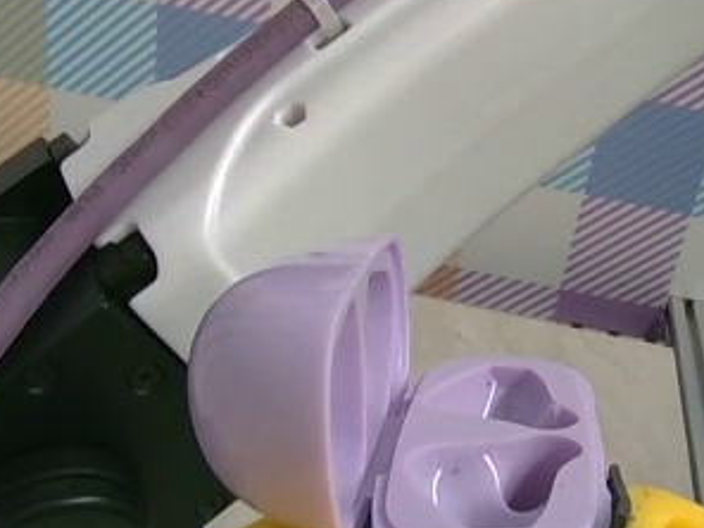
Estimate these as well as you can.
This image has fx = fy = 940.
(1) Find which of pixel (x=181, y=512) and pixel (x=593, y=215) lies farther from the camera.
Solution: Pixel (x=593, y=215)
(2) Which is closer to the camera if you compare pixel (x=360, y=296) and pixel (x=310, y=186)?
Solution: Pixel (x=360, y=296)
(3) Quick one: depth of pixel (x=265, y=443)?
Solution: 2.9 inches
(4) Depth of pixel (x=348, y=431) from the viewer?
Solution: 3.0 inches
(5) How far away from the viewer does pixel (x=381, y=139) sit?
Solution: 6.8 inches
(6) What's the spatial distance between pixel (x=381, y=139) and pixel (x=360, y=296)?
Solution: 3.7 inches
